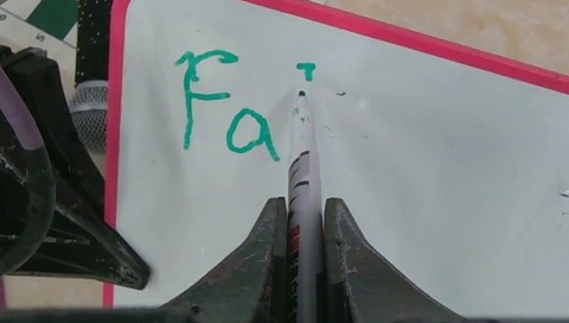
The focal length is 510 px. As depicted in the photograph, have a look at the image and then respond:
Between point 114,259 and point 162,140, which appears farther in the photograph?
point 114,259

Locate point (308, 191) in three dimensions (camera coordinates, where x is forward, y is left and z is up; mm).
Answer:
(138, -7, -8)

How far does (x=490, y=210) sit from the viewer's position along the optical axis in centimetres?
21.4

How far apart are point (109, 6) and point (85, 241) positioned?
8.09 inches

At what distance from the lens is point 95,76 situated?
0.38 metres

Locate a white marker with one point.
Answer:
[302,152]

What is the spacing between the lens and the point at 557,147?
193 mm

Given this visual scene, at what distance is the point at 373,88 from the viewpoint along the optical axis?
200 mm

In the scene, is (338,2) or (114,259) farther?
(338,2)

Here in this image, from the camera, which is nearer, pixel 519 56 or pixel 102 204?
pixel 102 204

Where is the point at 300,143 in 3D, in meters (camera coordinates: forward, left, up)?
(0.189, -0.006, 0.007)

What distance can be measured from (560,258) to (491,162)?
0.191 feet

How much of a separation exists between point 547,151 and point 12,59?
24.3cm

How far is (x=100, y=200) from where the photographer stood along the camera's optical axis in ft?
0.89

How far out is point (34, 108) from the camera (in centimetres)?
25.3

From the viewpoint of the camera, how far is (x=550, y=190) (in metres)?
0.20

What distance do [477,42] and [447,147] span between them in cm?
26.2

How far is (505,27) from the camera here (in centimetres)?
43.0
